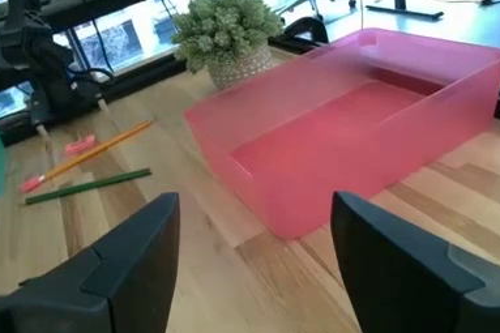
Q: tcp to the pink plastic bin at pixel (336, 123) along the approach axis, how far
I need it in m. A rough figure will do. Return JSON.
A: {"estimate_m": 0.35}
Q: does the tool need to go right to center on the pink plastic bin
Return JSON.
A: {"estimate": true}
Q: Where's the dark green pencil relative to the claw, left or right? Return JSON.
A: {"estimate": "left"}
